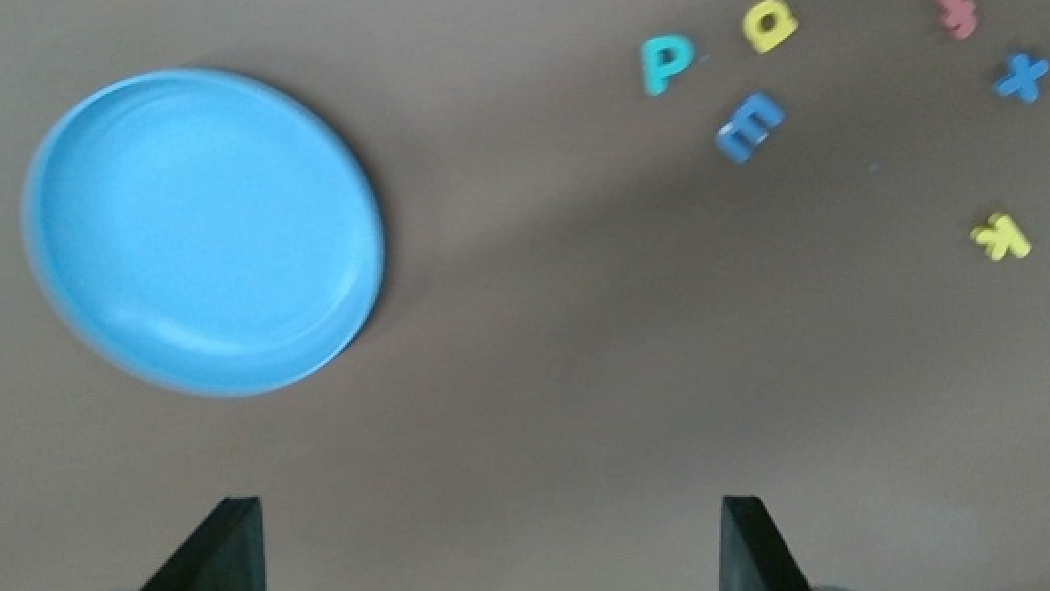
the blue plate @ (202, 222) physical width (cm) = 20.2
